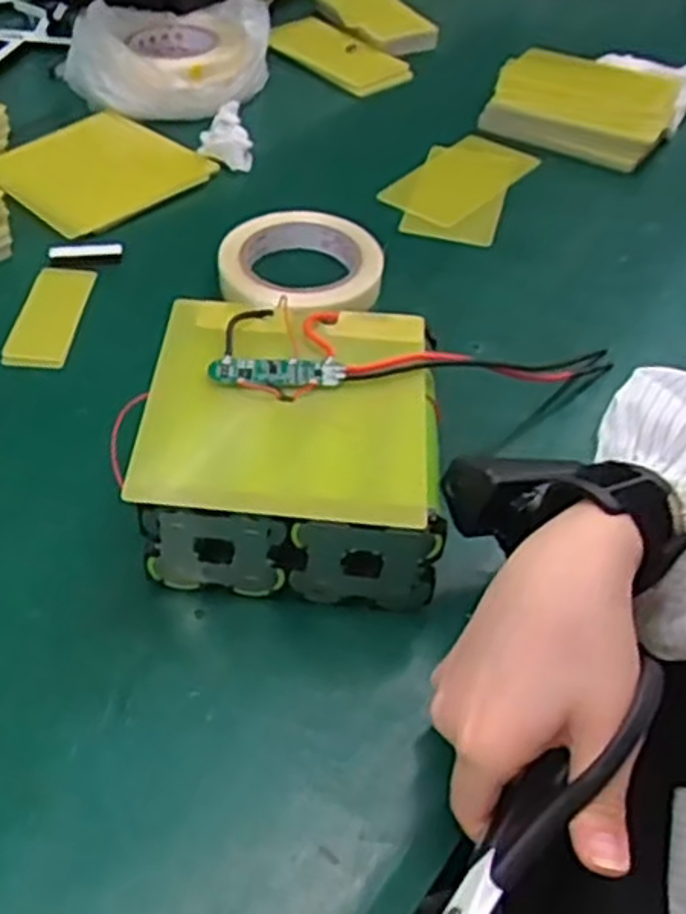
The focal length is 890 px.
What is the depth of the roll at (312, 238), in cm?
62.6
